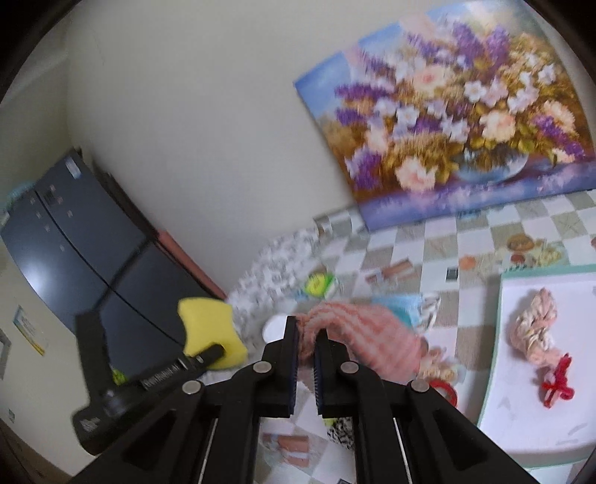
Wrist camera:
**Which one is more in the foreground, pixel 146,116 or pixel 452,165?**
pixel 452,165

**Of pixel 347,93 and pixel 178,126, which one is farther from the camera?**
pixel 178,126

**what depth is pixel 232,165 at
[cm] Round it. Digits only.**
70

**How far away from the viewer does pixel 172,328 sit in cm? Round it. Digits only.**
130

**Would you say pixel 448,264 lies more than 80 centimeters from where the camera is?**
No.

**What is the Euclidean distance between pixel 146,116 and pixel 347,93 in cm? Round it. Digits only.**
83

